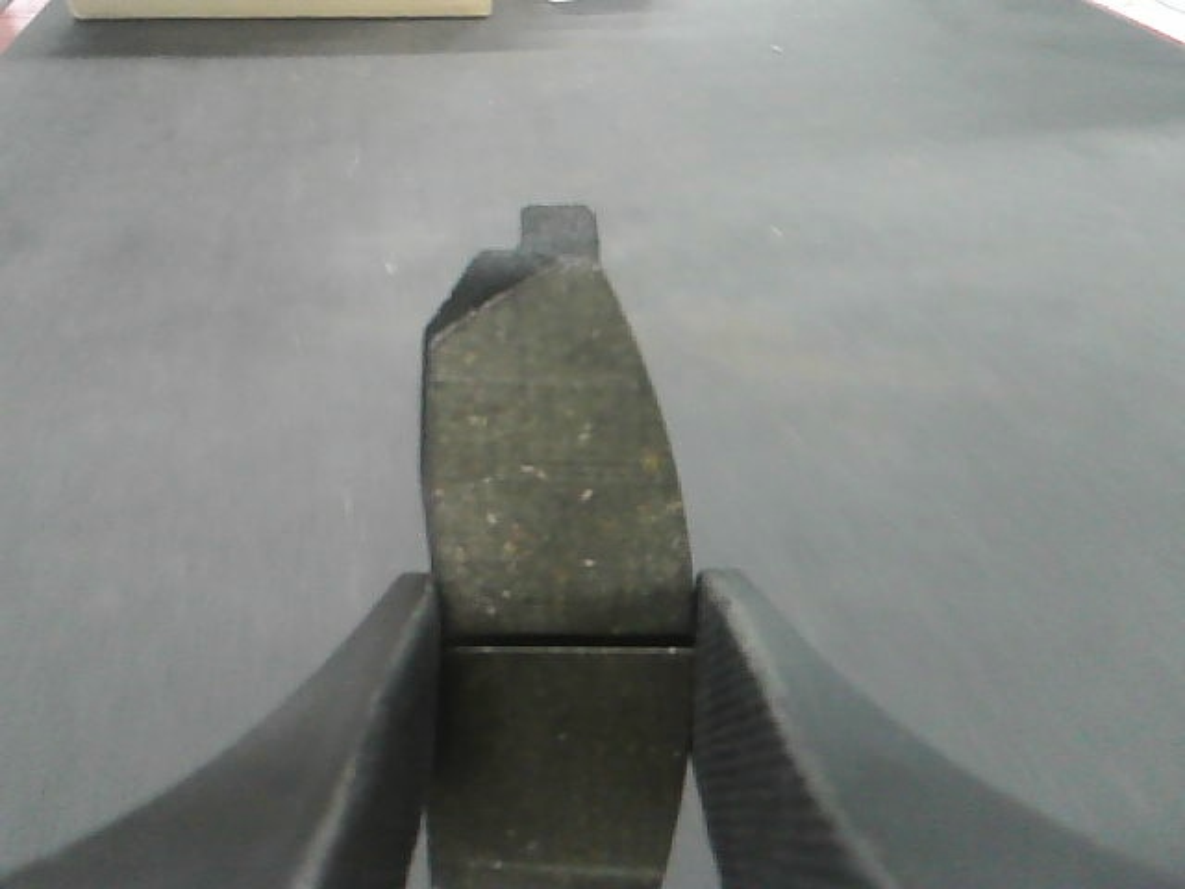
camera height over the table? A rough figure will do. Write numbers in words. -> thirty-two centimetres
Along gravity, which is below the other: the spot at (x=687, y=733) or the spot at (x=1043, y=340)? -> the spot at (x=1043, y=340)
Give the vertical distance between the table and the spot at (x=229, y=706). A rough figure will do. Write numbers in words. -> zero centimetres
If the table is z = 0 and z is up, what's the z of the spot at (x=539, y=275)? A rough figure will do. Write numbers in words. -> twenty-five centimetres
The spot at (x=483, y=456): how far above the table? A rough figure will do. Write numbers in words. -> twenty-three centimetres
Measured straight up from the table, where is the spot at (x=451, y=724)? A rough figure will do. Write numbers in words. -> twenty-one centimetres
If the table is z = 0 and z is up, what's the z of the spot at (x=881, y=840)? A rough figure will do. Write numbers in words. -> twenty-five centimetres
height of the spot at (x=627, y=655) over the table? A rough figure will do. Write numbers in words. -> twenty-one centimetres
